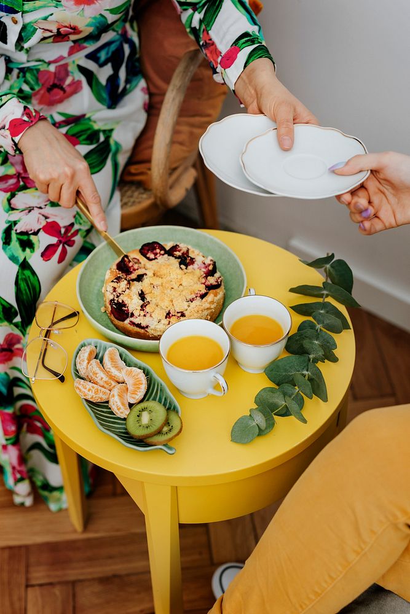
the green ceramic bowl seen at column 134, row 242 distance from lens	1.36 meters
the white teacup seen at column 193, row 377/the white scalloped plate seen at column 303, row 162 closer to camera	the white teacup
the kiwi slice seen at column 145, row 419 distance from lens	1.10 meters
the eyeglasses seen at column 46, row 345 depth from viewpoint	1.23 meters
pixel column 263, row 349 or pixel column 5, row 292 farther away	pixel column 5, row 292
